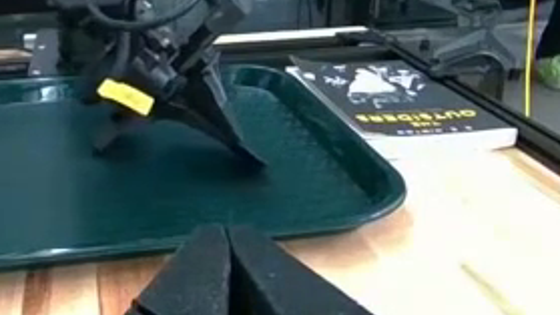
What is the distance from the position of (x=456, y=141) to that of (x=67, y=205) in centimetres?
32.5

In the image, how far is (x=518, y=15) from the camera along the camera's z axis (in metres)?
3.422

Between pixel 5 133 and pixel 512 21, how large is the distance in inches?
130.66

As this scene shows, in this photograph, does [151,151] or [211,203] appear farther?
[151,151]

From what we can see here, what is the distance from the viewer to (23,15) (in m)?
0.940

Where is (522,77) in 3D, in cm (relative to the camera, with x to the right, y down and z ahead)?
(110.7, -37.8, 327.2)

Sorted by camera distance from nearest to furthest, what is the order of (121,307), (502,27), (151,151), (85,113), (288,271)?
1. (288,271)
2. (121,307)
3. (151,151)
4. (85,113)
5. (502,27)

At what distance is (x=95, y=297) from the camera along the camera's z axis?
0.381 meters

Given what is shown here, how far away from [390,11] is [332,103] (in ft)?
10.210

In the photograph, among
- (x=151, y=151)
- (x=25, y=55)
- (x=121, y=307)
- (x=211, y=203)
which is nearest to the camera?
(x=121, y=307)

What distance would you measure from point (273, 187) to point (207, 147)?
9.3 cm

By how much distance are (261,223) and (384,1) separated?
3309 millimetres

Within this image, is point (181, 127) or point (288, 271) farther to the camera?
point (181, 127)

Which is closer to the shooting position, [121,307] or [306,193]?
[121,307]

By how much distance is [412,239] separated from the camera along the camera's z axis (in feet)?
1.506

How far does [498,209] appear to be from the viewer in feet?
1.647

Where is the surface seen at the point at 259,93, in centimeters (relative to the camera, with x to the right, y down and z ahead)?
(-2.3, -6.7, 69.3)

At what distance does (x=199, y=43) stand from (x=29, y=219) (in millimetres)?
186

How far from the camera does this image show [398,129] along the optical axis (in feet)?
1.916

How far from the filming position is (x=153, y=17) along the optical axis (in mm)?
487

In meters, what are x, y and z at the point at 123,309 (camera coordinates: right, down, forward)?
(-0.091, 0.089, 0.374)

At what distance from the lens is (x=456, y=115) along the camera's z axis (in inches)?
24.46

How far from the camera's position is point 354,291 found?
1.321 feet
